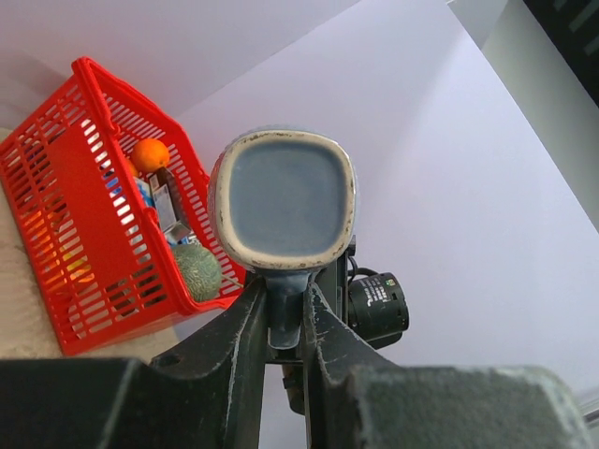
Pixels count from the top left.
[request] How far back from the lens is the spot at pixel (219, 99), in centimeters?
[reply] 91.3 cm, roughly.
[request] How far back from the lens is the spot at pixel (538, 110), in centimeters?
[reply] 237.4 cm, roughly.
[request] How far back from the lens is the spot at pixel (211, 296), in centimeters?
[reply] 63.5 cm, roughly.
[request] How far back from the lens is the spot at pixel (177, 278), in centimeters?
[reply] 48.9 cm, roughly.
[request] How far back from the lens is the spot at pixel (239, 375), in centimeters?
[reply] 7.3 cm, roughly.
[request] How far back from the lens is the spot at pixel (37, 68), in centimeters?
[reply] 59.9 cm, roughly.
